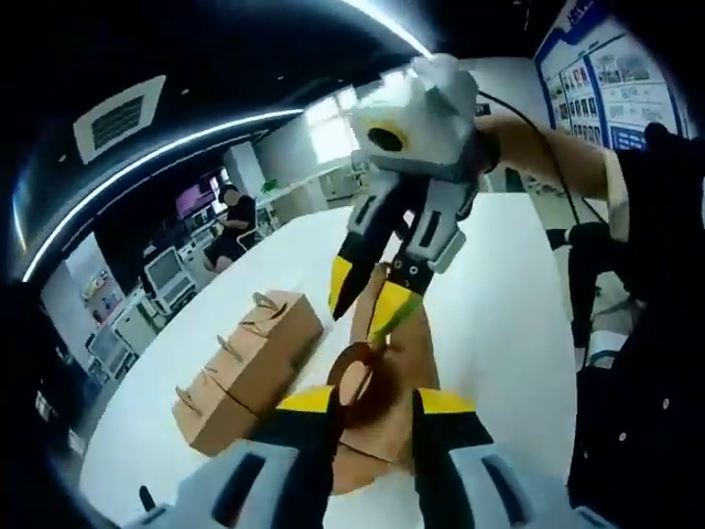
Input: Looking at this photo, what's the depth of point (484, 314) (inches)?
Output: About 12.5 inches.
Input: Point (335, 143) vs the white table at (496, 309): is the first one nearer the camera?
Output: No.
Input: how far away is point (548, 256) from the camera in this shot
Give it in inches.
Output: About 14.4 inches.
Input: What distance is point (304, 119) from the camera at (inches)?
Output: About 164.4 inches.
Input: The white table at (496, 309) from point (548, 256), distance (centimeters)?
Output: About 19.7 centimeters.
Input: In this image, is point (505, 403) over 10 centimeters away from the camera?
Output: Yes.
